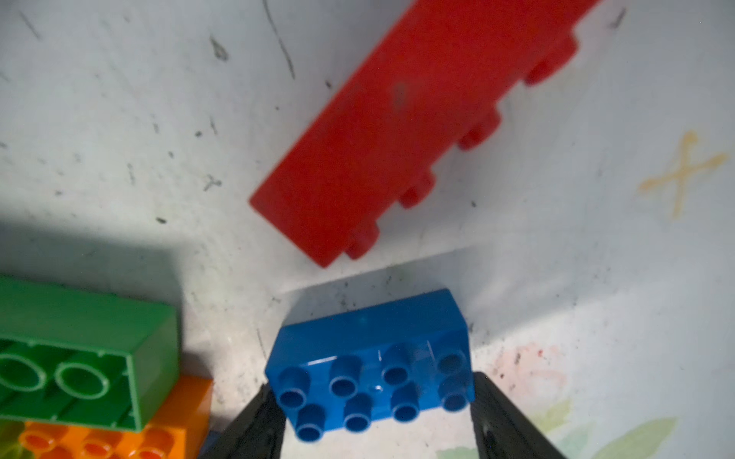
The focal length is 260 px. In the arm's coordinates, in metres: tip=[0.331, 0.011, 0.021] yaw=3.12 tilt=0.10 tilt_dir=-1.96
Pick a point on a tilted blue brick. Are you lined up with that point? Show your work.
Tilted blue brick: at (370, 358)
Going straight down, the gripper lands at: (372, 384)
Gap right in the image ≈ -0.001 m
Gap up in the image ≈ 0.019 m
Image right, in the arm's axes = (cos(yaw), sin(yaw)) = (cos(3.12), sin(3.12)) = (-1.000, 0.022)
Image up, in the arm's axes = (-sin(yaw), cos(yaw)) = (-0.022, -1.000)
Move = gap right × image right + gap up × image up = -0.001 × (-1.000, 0.022) + 0.019 × (-0.022, -1.000) = (0.001, -0.019) m
Goal = tip + move = (0.331, 0.011) + (0.001, -0.019) = (0.332, -0.008) m
Distance to move = √(0.001² + (-0.019)²) = 0.019 m
Lined up (within 0.02 m)? 0.019 < 0.02, so yes
